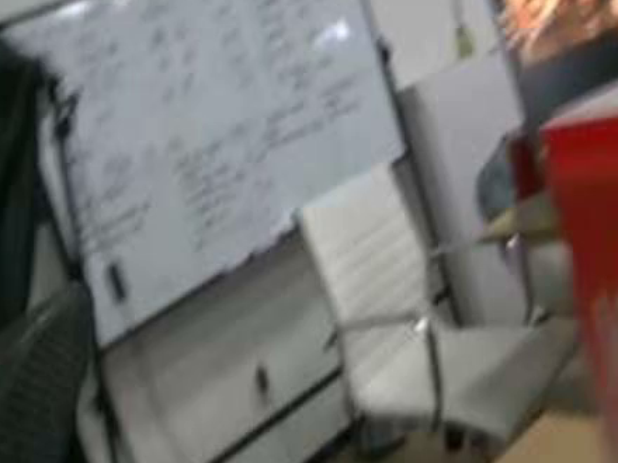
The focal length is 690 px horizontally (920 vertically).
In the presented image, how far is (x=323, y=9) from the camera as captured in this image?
281.7 cm

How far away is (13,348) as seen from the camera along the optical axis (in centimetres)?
9.8

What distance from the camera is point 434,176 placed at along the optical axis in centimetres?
310.5

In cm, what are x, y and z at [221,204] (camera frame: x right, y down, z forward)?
(-32.7, -7.6, 254.2)

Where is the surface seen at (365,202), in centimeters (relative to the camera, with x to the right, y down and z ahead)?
(17.7, -6.7, 212.7)

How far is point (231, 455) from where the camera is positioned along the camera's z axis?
8.879 ft

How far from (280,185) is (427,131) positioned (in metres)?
0.773

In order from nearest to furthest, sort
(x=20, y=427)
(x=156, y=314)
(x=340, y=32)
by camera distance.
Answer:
(x=20, y=427), (x=156, y=314), (x=340, y=32)

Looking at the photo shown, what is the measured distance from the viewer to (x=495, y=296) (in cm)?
301.6

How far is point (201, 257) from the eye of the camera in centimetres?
249.4

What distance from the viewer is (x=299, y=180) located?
2.730m

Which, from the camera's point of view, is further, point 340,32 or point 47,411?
point 340,32

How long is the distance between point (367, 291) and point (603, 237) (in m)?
1.655

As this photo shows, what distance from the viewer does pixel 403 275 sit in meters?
2.099

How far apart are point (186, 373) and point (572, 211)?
2.434m

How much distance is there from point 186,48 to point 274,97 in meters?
0.382

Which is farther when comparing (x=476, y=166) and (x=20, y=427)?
(x=476, y=166)

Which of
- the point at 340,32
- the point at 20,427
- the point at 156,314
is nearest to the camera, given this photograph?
the point at 20,427

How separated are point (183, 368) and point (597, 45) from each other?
1807 millimetres

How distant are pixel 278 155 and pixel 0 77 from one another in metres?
1.616

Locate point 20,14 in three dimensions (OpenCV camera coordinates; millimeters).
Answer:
(-939, -529, 2196)

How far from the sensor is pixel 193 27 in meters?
2.510
